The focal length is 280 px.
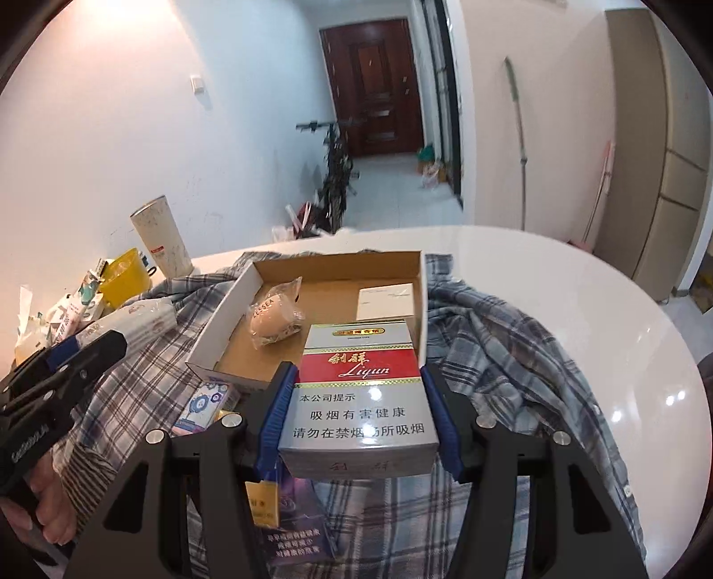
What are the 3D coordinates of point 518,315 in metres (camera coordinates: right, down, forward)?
(0.168, 0.019, 0.246)

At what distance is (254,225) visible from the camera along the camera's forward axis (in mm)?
1487

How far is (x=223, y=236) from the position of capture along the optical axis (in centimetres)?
120.8

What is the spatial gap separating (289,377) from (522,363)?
0.205 m

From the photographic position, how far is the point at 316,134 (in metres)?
2.550

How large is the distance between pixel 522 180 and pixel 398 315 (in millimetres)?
1385

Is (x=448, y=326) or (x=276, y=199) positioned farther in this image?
(x=276, y=199)

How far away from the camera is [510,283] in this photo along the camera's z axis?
0.322 meters

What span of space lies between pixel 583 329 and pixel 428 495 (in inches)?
10.25

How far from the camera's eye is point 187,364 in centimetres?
24.7

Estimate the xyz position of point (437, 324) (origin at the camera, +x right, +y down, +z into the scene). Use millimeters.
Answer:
(88, 29, 284)

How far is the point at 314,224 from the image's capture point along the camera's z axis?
169.4 cm

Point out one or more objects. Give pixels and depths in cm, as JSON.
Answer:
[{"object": "white table", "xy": [557, 290], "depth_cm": 29.7}, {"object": "cigarette pack", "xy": [361, 392], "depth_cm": 10.4}, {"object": "bagged makeup sponge", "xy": [274, 319], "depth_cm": 27.8}]

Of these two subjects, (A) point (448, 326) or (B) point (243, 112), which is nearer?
(A) point (448, 326)

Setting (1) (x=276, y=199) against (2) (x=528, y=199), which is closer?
(2) (x=528, y=199)

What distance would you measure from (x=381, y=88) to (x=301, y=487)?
163.08 inches

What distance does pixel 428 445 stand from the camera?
0.262 ft

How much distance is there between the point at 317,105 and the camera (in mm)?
2523
